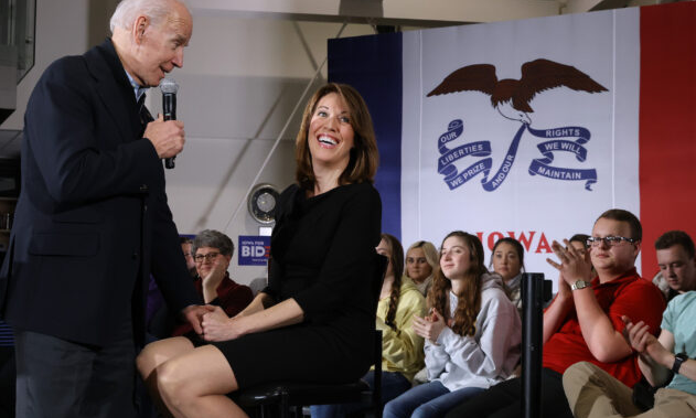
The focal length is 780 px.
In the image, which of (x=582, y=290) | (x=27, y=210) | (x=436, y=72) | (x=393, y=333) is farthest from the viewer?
(x=436, y=72)

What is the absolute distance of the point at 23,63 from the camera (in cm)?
604

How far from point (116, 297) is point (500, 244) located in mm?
3128

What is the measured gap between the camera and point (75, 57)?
6.12ft

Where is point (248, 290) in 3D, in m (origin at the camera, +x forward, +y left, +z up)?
(4.36, 0.56, -0.46)

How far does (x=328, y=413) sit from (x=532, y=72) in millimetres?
3539

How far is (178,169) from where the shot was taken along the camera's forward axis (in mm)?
8727

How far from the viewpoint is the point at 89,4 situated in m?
8.56

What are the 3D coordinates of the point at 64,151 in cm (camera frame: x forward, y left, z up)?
(171, 62, 13)

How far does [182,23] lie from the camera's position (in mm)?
1952

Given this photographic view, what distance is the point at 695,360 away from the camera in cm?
236

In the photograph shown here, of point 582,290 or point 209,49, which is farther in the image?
point 209,49

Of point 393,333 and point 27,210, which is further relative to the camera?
point 393,333

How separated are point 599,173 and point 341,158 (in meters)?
4.04

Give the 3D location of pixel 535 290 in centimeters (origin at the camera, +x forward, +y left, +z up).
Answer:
(227, -55, -24)

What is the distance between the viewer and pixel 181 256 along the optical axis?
2138 mm

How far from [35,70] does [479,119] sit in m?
4.90

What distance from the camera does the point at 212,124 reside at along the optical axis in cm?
879

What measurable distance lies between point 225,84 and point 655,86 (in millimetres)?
4840

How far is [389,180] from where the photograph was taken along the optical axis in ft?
21.7

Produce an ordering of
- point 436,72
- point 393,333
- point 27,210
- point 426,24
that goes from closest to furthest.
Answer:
1. point 27,210
2. point 393,333
3. point 436,72
4. point 426,24

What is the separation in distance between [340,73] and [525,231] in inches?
85.9
